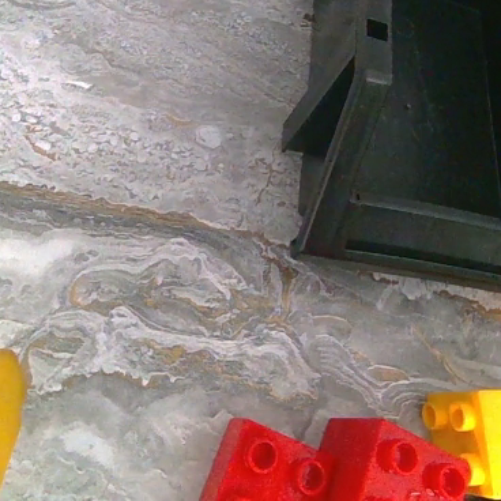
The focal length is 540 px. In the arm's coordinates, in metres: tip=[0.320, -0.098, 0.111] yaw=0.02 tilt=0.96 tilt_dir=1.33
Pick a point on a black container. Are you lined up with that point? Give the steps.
Black container: pixel (479, 125)
Going straight down, the gripper lands at: (185, 406)
Gap right in the image ≈ 0.135 m
Gap up in the image ≈ 0.129 m
Image right, in the arm's axes = (cos(yaw), sin(yaw)) = (cos(0.02), sin(0.02)) = (1.000, 0.020)
Image up, in the arm's axes = (-sin(yaw), cos(yaw)) = (-0.020, 1.000)
Move = gap right · image right + gap up · image up = 0.135 · (1.000, 0.020) + 0.129 · (-0.020, 1.000) = (0.132, 0.132) m
Goal = tip + move = (0.320, -0.098) + (0.132, 0.132) = (0.452, 0.034) m
Length of the move = √(0.132² + 0.132²) = 0.187 m
Lined up (within 0.02 m)? 0.187 ≥ 0.02, so no
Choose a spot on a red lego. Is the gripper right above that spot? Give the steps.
Red lego: pixel (385, 463)
Going straight down, the gripper lands at: (185, 406)
Gap right in the image ≈ 0.051 m
Gap up in the image ≈ -0.016 m
Image right, in the arm's axes = (cos(yaw), sin(yaw)) = (cos(0.02), sin(0.02)) = (1.000, 0.020)
Image up, in the arm's axes = (-sin(yaw), cos(yaw)) = (-0.020, 1.000)
Move = gap right · image right + gap up · image up = 0.051 · (1.000, 0.020) + (-0.016) · (-0.020, 1.000) = (0.051, -0.015) m
Goal = tip + move = (0.320, -0.098) + (0.051, -0.015) = (0.371, -0.113) m
Length of the move = √(0.051² + (-0.015)²) = 0.053 m
Lined up (within 0.02 m)? 0.053 ≥ 0.02, so no
